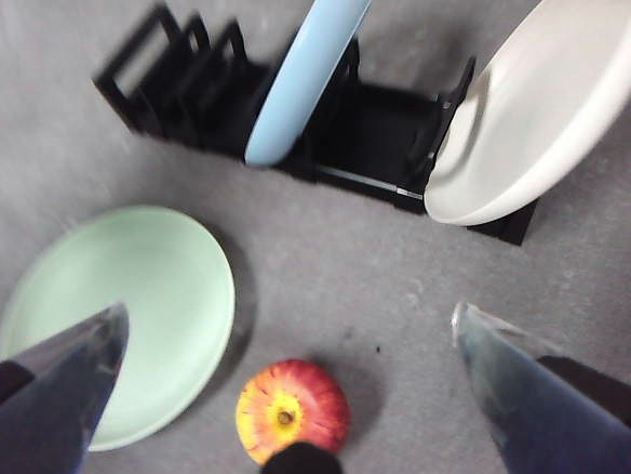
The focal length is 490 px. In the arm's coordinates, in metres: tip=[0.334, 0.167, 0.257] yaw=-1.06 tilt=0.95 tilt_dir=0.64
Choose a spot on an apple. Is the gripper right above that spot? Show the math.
Apple: pixel (291, 403)
Where the gripper would land: (345, 436)
Gap right in the picture ≈ -0.032 m
Gap up in the picture ≈ 0.017 m
Picture right, in the arm's axes = (cos(yaw), sin(yaw)) = (cos(-1.06), sin(-1.06)) = (0.489, -0.872)
Picture up, in the arm's axes = (-sin(yaw), cos(yaw)) = (0.872, 0.489)
Move = gap right * picture right + gap up * picture up = -0.032 * (0.489, -0.872) + 0.017 * (0.872, 0.489) = (-0.001, 0.036) m
New position = tip + move = (0.334, 0.167) + (-0.001, 0.036) = (0.333, 0.203) m
Length of the move = sqrt((-0.001)^2 + 0.036^2) = 0.036 m
Lined up (within 0.02 m)? 0.036 >= 0.02, so no
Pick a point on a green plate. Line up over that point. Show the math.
Green plate: pixel (147, 257)
Where the gripper would land: (345, 436)
Gap right in the picture ≈ -0.171 m
Gap up in the picture ≈ 0.155 m
Picture right, in the arm's axes = (cos(yaw), sin(yaw)) = (cos(-1.06), sin(-1.06)) = (0.489, -0.872)
Picture up, in the arm's axes = (-sin(yaw), cos(yaw)) = (0.872, 0.489)
Move = gap right * picture right + gap up * picture up = -0.171 * (0.489, -0.872) + 0.155 * (0.872, 0.489) = (0.052, 0.225) m
New position = tip + move = (0.334, 0.167) + (0.052, 0.225) = (0.386, 0.392) m
Length of the move = sqrt(0.052^2 + 0.225^2) = 0.231 m
Lined up already (within 0.02 m)? 0.231 >= 0.02, so no
